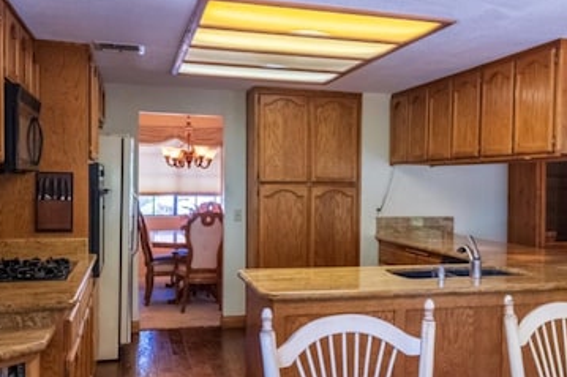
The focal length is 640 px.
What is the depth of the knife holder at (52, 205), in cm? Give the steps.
Edge pixels: (54, 171), (54, 232)
Physical size ≈ 35.4 cm
Apparent size = 232 - 171 = 61 px
Depth = focal length · physical size / apparent size = 640 · 35.4 / 61 = 371.4 cm
